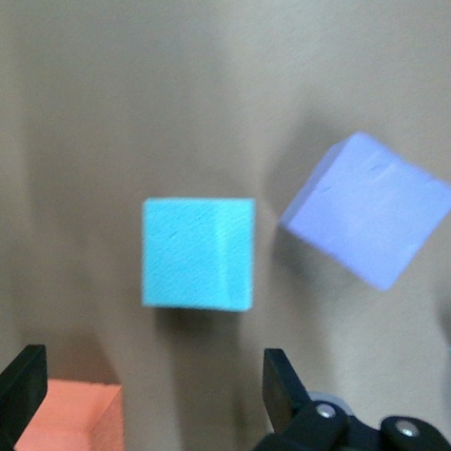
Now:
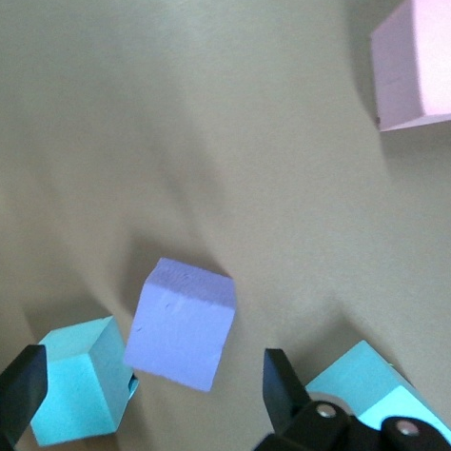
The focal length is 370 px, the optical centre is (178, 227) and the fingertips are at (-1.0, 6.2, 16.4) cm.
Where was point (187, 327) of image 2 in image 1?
[390, 201]
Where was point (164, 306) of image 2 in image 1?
[369, 168]
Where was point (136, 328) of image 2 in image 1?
[322, 188]
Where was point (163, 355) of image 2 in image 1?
[344, 230]
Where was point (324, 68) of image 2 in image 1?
out of view
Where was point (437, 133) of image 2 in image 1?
out of view
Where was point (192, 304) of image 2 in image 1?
[406, 174]
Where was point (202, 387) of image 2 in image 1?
[381, 281]
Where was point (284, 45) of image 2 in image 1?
out of view
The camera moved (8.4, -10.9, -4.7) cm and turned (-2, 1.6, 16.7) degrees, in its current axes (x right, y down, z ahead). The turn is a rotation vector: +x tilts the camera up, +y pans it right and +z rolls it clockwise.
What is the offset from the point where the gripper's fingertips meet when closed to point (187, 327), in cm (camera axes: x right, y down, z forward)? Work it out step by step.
Same point in image 1: (390, 201)
Lens distortion: small
With the camera's turn undone = (390, 201) rotated by (2, -1.6, -16.7) degrees = (360, 131)
Shift in y = 131 - 327 = -196 px
Pixels from centre = 131 - 227 = -96 px
Depth = (focal length * move down - pixels from centre * move ahead) / shift = (370 * (-10.9) - (-96) * (-4.7)) / (-196) = (-4033 - 451.2) / (-196) = -4484.2 / (-196) = 22.9 cm
Right of the camera = (x - centre x) * depth / focal length = (187 - 178) * 22.9 / 370 = 0.6 cm
Down from the camera = (y - centre y) * depth / focal length = (327 - 227) * 22.9 / 370 = 6.2 cm
From the fingertips = (right, down, depth) - fingertips = (0.6, 6.2, 22.9) - (-1.0, 6.2, 16.4) = (1.6, 0.0, 6.5) cm
If I closed now, would that point be between the fingertips? no
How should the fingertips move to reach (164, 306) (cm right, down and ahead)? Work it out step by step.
Same point in image 1: (369, 168)
Lens distortion: small
With the camera's turn undone = (369, 168) rotated by (2, -1.6, -16.7) degrees = (331, 105)
Shift in y = 105 - 306 = -201 px
Pixels from centre = 105 - 227 = -122 px
Depth = (focal length * move down - pixels from centre * move ahead) / shift = (370 * (-10.9) - (-122) * (-4.7)) / (-201) = (-4033 - 573.4) / (-201) = -4606.4 / (-201) = 22.9 cm
Right of the camera = (x - centre x) * depth / focal length = (164 - 178) * 22.9 / 370 = -0.9 cm
Down from the camera = (y - centre y) * depth / focal length = (306 - 227) * 22.9 / 370 = 4.9 cm
From the fingertips = (right, down, depth) - fingertips = (-0.9, 4.9, 22.9) - (-1.0, 6.2, 16.4) = (0.1, -1.3, 6.5) cm
If I closed now, would that point be between the fingertips? no
